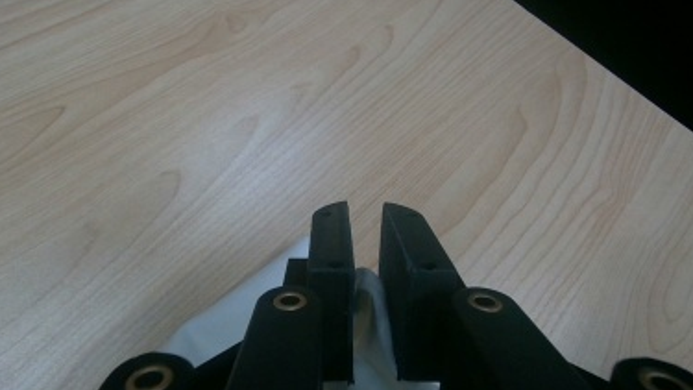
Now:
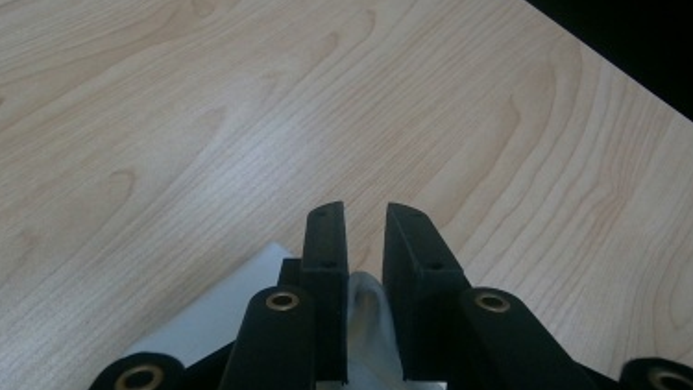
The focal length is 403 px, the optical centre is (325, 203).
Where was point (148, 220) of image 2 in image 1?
[193, 216]
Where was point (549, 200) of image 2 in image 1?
[553, 202]
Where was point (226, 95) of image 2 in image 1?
[259, 104]
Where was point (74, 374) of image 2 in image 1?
[134, 347]
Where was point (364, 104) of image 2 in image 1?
[384, 113]
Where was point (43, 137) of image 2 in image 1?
[100, 141]
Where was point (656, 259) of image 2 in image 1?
[653, 258]
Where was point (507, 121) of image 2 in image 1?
[515, 129]
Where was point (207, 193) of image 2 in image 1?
[244, 192]
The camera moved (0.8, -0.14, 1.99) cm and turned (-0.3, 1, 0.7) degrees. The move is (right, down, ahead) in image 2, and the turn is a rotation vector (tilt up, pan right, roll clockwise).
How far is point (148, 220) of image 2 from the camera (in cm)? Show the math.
Match in image 1: (193, 216)
Lens distortion: small
Corrected for the turn = (193, 216) rotated by (0.3, -1, -0.7) degrees = (185, 216)
Disparity in x = 185 - 148 = 37 px
Pixels from centre = 185 - 325 = -140 px
Depth = (focal length · move right - pixels from centre · move ahead) / disparity = (403 · 0.8 - (-140) · 1.99) / 37 = (322.4 - (-278.6)) / 37 = 601 / 37 = 16.2 cm
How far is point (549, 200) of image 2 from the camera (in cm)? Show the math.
Match in image 1: (553, 202)
Lens distortion: small
Corrected for the turn = (553, 202) rotated by (0.3, -1, -0.7) degrees = (544, 197)
Disparity in x = 544 - 549 = -5 px, too small to triangulate
Depth by eye ≈ 20.4 cm
